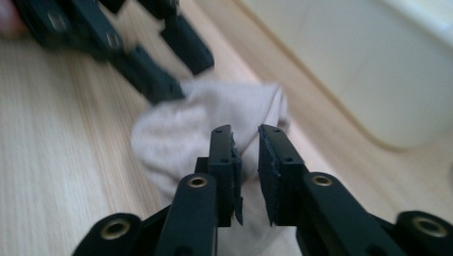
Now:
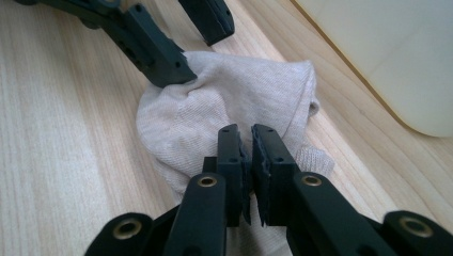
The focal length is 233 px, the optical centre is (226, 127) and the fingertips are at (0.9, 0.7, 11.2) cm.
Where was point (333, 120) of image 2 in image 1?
[308, 137]
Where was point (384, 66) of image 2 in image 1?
[349, 89]
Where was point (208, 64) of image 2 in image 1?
[195, 89]
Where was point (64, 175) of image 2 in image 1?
[72, 194]
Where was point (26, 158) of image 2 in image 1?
[38, 180]
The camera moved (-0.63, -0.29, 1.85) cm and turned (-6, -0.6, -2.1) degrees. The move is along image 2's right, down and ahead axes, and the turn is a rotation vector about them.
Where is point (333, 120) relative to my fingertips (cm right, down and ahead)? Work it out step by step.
Match in image 1: (308, 137)
Lens distortion: small
With the camera's turn undone = (308, 137) rotated by (6, 0.6, 2.1) degrees = (311, 116)
Shift in x = 311 − 333 = -22 px
Pixels from centre = 311 − 226 = 85 px
Depth = (focal length × move right − pixels from centre × move ahead) / shift = (233 × (-0.63) − 85 × 1.85) / (-22) = (-146.79 − 157.25) / (-22) = -304.04 / (-22) = 13.8 cm
Right of the camera = (x − centre x) × depth / focal length = (333 − 226) × 13.8 / 233 = 6.3 cm
Down from the camera = (y − centre y) × depth / focal length = (120 − 127) × 13.8 / 233 = -0.4 cm
Offset = (right, down, depth) − fingertips = (6.3, -0.4, 13.8) − (0.9, 0.7, 11.2) = (5.4, -1.1, 2.6) cm
Between the fingers? no
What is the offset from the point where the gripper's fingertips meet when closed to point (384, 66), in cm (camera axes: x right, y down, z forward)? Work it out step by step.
Match in image 1: (349, 89)
Lens distortion: small
With the camera's turn undone = (349, 89) rotated by (6, 0.6, 2.1) degrees = (357, 68)
Shift in x = 357 − 384 = -27 px
Pixels from centre = 357 − 226 = 131 px
Depth = (focal length × move right − pixels from centre × move ahead) / shift = (233 × (-0.63) − 131 × 1.85) / (-27) = (-146.79 − 242.35) / (-27) = -389.14 / (-27) = 14.4 cm
Right of the camera = (x − centre x) × depth / focal length = (384 − 226) × 14.4 / 233 = 9.8 cm
Down from the camera = (y − centre y) × depth / focal length = (66 − 127) × 14.4 / 233 = -3.8 cm
Offset = (right, down, depth) − fingertips = (9.8, -3.8, 14.4) − (0.9, 0.7, 11.2) = (8.9, -4.5, 3.2) cm
Between the fingers? no
